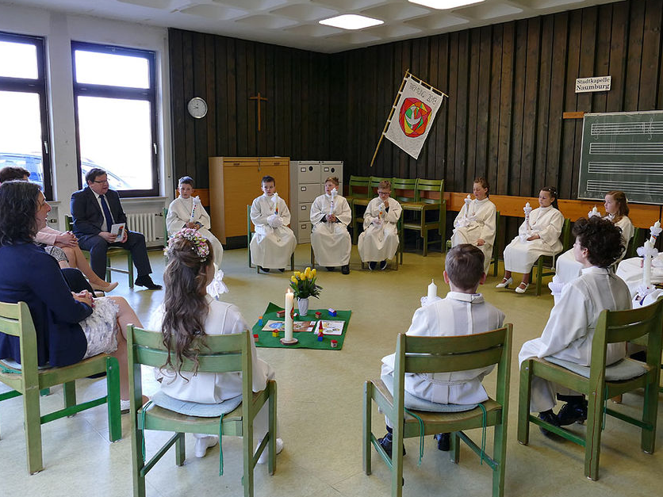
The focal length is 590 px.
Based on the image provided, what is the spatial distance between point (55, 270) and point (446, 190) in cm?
652

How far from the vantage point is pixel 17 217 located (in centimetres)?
269

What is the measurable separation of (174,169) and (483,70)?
447cm

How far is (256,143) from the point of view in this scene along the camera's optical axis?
9.23m

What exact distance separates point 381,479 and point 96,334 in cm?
153

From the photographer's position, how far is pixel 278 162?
8.85 meters

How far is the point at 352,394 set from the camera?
358 centimetres

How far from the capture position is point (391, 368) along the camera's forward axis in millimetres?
2592

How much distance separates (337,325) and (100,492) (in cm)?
261

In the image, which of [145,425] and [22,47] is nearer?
[145,425]

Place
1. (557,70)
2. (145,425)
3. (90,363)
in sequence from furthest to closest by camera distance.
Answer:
(557,70)
(90,363)
(145,425)

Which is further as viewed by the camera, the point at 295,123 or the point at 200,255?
the point at 295,123

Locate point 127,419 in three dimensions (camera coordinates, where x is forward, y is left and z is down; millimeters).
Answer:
(3189, 1092, 917)

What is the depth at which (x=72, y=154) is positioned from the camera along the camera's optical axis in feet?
24.9

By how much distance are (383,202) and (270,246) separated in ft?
5.27

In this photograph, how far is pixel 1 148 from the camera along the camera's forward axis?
713 centimetres

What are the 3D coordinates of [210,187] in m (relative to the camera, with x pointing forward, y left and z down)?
(8.72, 1.78, -0.90)

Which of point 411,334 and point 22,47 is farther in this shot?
point 22,47

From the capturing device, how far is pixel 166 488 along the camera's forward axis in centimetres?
254

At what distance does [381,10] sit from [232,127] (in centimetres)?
295

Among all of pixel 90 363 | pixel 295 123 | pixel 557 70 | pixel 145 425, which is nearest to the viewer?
pixel 145 425

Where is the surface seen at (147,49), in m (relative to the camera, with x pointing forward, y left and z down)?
(8.05, 2.50, -2.70)

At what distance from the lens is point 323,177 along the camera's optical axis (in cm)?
940
